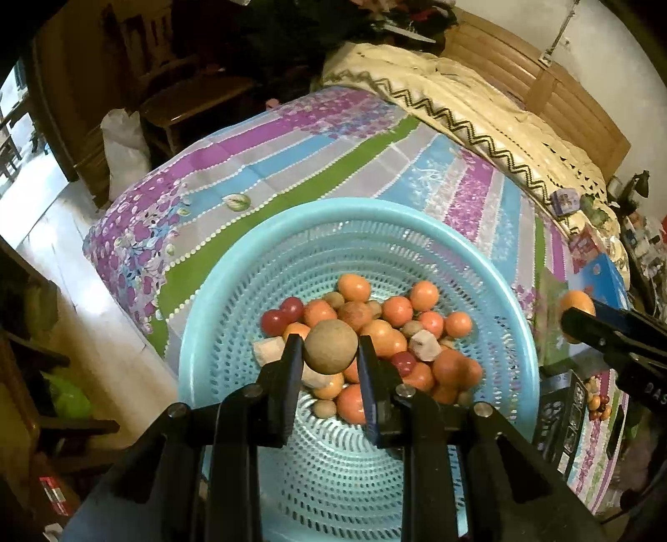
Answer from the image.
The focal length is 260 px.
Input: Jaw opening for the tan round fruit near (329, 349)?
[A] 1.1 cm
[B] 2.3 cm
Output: [B] 2.3 cm
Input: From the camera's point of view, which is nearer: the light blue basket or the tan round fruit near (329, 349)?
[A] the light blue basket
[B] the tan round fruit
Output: [B] the tan round fruit
